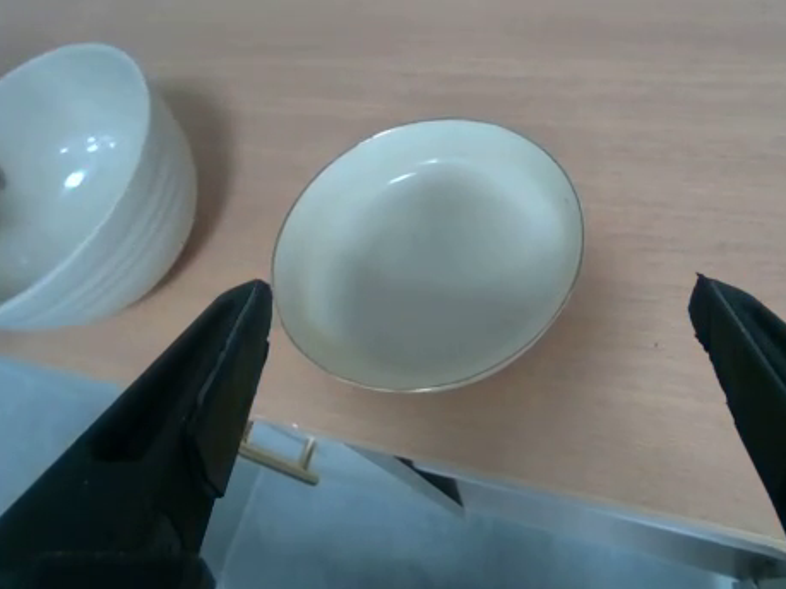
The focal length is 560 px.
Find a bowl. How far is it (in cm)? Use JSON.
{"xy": [428, 249], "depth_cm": 27.9}
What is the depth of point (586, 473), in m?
0.211
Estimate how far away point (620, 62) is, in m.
0.323
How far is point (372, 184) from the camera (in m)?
0.295
